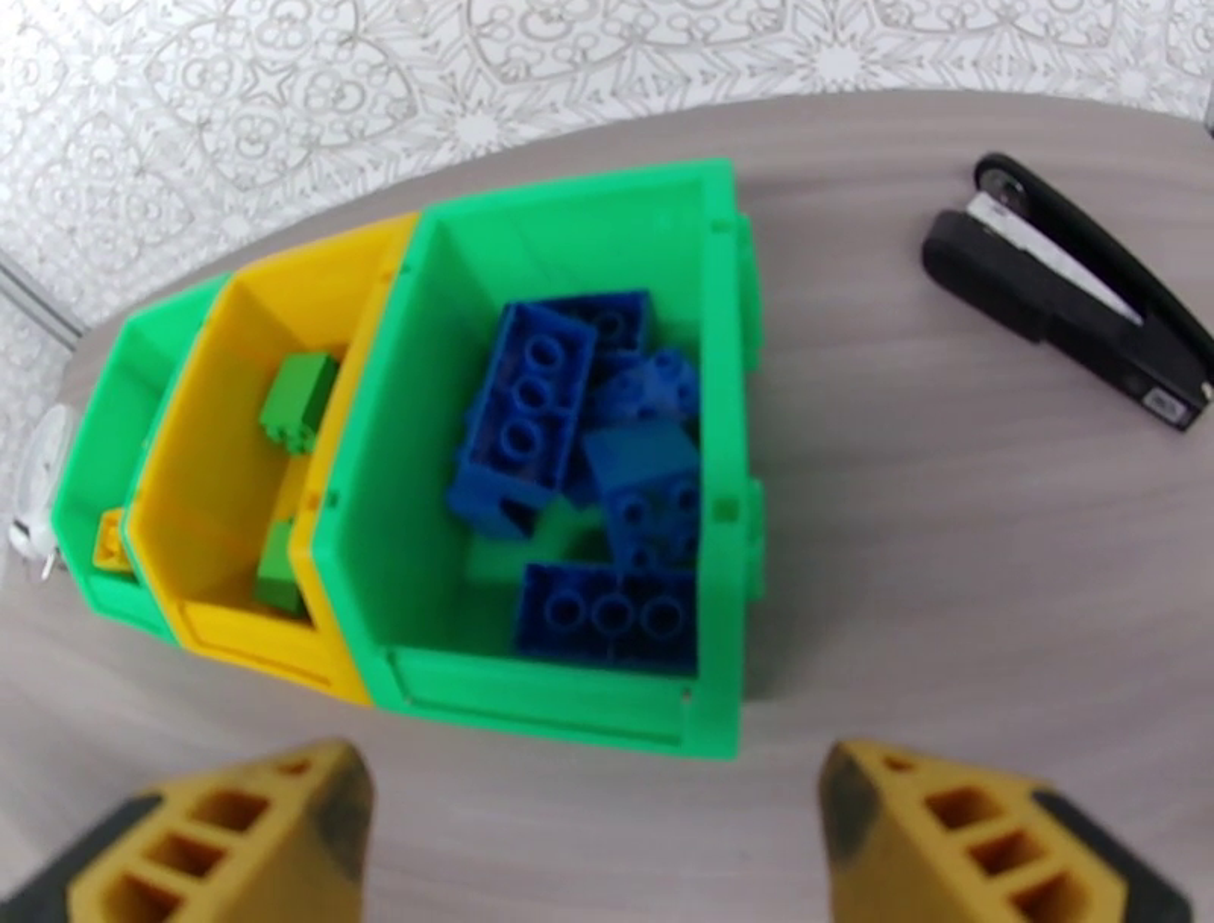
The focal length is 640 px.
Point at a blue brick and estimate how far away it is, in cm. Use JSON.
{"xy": [512, 463], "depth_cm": 20.2}
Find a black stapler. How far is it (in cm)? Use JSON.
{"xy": [1022, 254], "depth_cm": 19.8}
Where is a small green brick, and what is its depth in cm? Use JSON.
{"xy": [293, 412], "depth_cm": 26.7}
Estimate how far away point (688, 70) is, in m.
0.335
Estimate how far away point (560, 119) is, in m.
0.375
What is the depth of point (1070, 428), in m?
0.192
